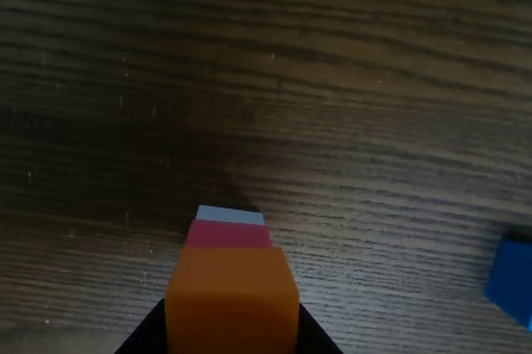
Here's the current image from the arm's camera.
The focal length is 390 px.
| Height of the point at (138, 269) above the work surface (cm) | 0 |
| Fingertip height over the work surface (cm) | 6 |
